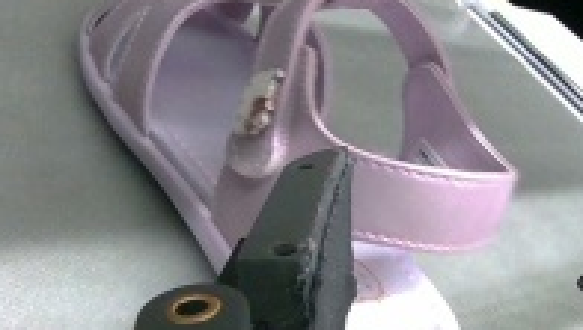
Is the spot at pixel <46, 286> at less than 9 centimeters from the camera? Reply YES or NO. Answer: NO
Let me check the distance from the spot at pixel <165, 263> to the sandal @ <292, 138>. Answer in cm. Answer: It comes to 5.5 centimeters.
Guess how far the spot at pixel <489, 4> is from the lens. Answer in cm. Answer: The spot at pixel <489, 4> sits about 45.8 centimeters away.
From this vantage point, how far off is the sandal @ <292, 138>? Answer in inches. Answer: The sandal @ <292, 138> sits about 5.5 inches away.
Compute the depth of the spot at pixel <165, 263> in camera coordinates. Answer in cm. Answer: It's about 17.2 centimeters away.
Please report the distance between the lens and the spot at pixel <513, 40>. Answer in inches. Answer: The camera is 16.6 inches from the spot at pixel <513, 40>.
